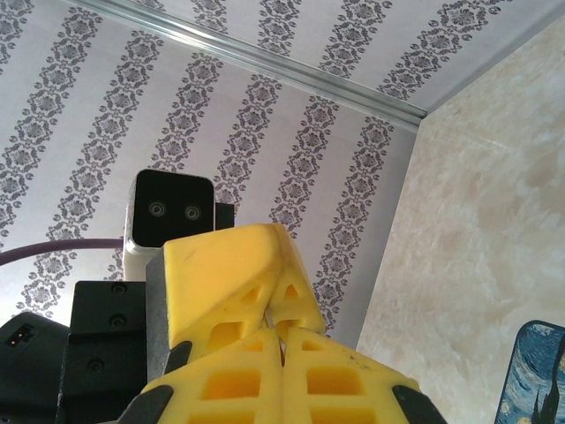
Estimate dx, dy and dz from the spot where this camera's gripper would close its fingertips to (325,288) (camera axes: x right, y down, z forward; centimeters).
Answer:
(8.9, 11.7, 63.5)

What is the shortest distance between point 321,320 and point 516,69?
50.0 cm

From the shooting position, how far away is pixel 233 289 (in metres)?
0.094

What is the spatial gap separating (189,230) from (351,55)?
60.1 centimetres

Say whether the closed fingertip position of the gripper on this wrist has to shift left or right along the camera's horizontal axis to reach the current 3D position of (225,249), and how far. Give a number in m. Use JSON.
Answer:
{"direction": "left", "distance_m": 0.017}

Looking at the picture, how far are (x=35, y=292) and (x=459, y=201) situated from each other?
30.35 inches

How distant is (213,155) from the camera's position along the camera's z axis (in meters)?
0.730

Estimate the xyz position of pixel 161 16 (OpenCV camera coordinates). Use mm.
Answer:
(-254, -419, 723)

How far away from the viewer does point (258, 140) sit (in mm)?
744

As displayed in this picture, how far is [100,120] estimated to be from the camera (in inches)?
28.04

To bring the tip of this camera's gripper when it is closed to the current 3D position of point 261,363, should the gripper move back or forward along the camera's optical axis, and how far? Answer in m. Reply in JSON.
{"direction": "back", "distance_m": 0.021}

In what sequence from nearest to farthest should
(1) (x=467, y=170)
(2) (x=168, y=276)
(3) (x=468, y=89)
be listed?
1. (2) (x=168, y=276)
2. (1) (x=467, y=170)
3. (3) (x=468, y=89)

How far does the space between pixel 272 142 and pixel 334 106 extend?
0.162 metres

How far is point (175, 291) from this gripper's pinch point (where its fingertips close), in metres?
0.035

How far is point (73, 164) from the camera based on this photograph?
69.9 centimetres

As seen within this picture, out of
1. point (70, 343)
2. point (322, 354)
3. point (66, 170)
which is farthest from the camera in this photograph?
point (66, 170)

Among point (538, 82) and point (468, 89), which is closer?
point (538, 82)

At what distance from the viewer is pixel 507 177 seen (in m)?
0.396

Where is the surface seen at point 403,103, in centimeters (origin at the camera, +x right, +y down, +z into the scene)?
(26.1, -24.3, 75.1)

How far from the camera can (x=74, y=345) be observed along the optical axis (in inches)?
5.12

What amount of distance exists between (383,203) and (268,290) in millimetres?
689

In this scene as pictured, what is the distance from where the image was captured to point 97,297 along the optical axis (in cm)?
14.2

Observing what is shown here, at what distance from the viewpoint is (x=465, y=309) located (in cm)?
39.2

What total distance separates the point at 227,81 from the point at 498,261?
0.619 meters

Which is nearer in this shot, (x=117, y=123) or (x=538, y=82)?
(x=538, y=82)

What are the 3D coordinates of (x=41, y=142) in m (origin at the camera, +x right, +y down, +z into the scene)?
(-0.490, -0.148, 0.697)

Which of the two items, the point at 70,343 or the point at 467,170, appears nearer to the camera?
the point at 70,343
